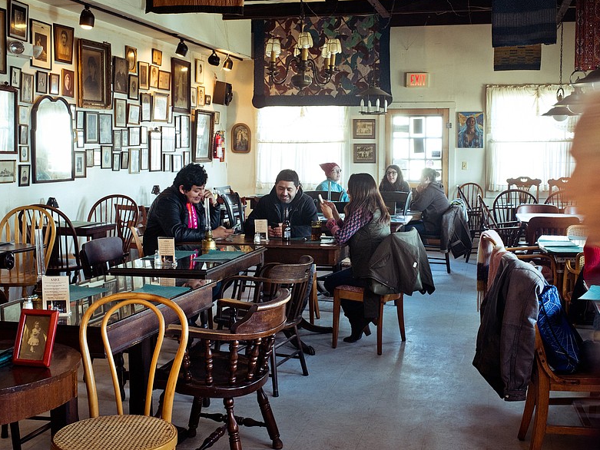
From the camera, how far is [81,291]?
356cm

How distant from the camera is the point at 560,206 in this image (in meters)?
10.8

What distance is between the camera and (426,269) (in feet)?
18.0

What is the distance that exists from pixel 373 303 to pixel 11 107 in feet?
13.6

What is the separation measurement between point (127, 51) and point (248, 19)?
2.65 meters

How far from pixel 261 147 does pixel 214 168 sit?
3.00ft

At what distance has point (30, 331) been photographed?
250 centimetres

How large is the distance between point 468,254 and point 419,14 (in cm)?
410

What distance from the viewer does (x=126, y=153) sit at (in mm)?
8966

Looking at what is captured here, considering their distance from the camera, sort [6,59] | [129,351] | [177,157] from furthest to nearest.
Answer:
1. [177,157]
2. [6,59]
3. [129,351]

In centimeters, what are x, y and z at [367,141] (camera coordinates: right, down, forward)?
(113, -140, 1171)

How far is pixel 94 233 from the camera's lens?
6979mm

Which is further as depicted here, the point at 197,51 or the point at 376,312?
the point at 197,51

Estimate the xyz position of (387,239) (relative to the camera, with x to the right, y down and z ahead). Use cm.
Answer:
(65, 11, 521)

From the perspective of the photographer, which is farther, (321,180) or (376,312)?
(321,180)

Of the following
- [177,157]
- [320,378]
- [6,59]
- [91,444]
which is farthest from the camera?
[177,157]

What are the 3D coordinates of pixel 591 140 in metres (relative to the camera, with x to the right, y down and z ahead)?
(0.57, -0.16, 1.35)

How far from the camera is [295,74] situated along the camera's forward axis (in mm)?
9951

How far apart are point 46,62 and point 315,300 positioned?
3837 mm

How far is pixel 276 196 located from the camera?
6202mm

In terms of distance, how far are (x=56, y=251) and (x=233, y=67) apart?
6.23 metres

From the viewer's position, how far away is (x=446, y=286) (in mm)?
7973

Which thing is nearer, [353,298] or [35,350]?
[35,350]
